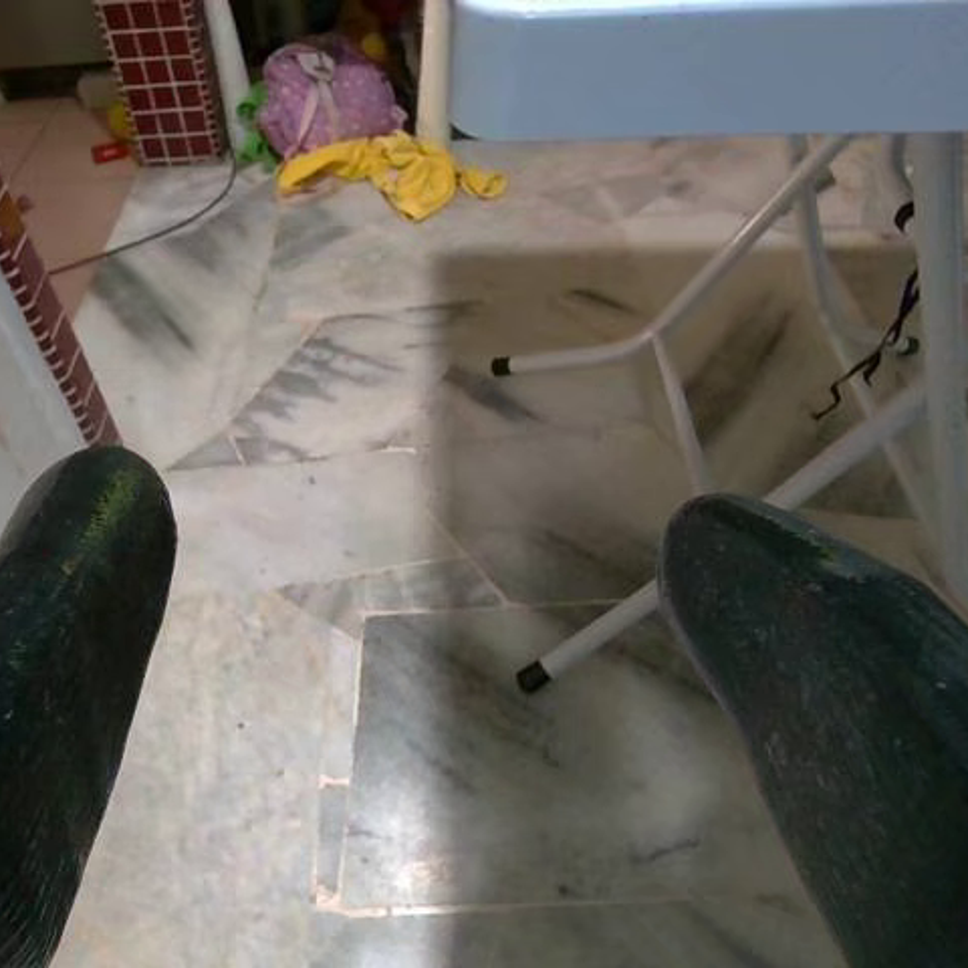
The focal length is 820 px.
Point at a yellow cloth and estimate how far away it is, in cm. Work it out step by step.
Location: (416, 172)
Opposite edges: (303, 154), (496, 195)
Size in pixels = sqrt((496 - 303)**2 + (195 - 154)**2) = 197 px
Real size ~ 36.4 cm
Distance = focal length * real size / size in pixels = 820 * 36.4 / 197 = 151.5 cm
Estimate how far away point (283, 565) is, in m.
0.996
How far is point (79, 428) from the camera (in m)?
0.926
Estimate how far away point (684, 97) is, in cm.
27.0
